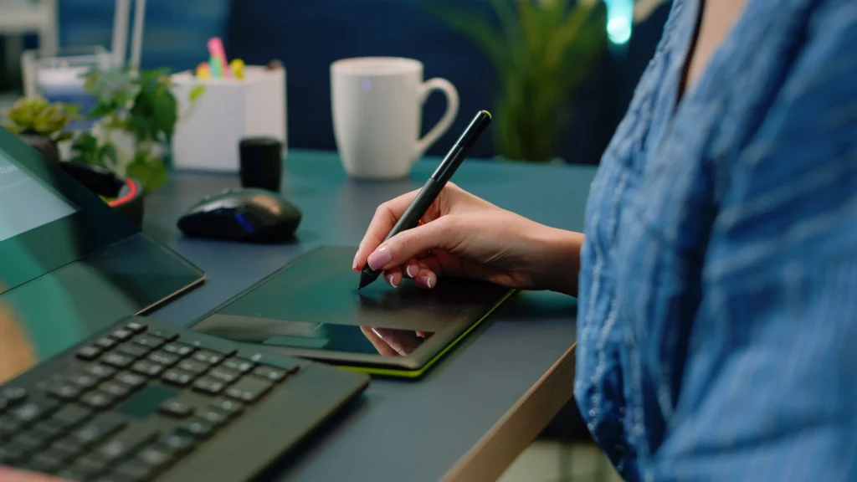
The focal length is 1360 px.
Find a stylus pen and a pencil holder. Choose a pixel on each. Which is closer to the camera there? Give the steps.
Stylus pen: pixel (434, 184), depth: about 94.9 cm
Pencil holder: pixel (227, 116), depth: about 127.8 cm
Depths: 94.9 < 127.8
Closer: stylus pen
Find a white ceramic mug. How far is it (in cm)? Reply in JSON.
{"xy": [383, 115], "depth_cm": 124.8}
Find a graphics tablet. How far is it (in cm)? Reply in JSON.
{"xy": [355, 315], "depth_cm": 86.3}
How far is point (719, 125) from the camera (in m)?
0.662
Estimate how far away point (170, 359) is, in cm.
75.0
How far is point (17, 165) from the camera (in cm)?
91.0
